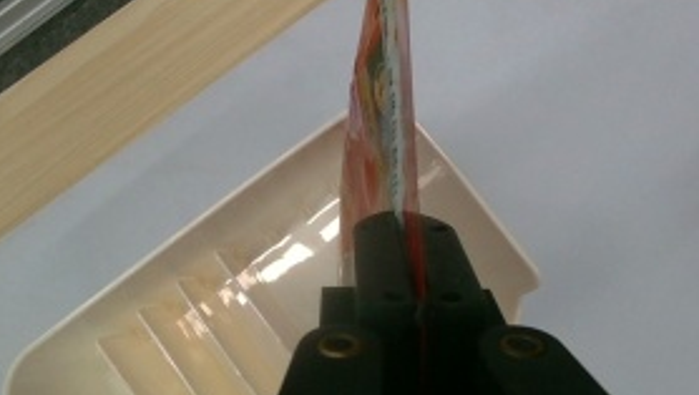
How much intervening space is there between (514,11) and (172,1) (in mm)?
242

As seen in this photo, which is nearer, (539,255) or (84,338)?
(84,338)

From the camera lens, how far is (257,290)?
33.8cm

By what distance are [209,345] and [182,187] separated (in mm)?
104

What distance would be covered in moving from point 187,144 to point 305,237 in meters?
0.10

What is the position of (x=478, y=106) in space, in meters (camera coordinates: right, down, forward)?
(0.085, -0.059, 0.363)

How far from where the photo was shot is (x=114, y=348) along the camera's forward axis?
28.8 centimetres

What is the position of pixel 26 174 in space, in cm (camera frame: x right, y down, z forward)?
(-22.3, -1.6, 37.5)

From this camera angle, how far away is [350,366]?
0.07m

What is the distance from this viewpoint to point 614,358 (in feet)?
1.09

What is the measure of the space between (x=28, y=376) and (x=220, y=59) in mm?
239

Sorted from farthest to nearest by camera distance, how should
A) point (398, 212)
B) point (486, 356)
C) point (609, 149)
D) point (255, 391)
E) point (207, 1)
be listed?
point (207, 1)
point (609, 149)
point (255, 391)
point (398, 212)
point (486, 356)

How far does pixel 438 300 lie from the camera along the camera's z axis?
81 millimetres

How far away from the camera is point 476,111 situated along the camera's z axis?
1.189 ft

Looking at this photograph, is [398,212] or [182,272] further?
[182,272]

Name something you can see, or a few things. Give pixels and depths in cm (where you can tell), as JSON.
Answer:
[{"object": "bag", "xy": [383, 122]}, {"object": "tray", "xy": [230, 338], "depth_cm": 33.1}]

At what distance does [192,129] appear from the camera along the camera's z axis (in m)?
0.36

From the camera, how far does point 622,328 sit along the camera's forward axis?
0.34 m
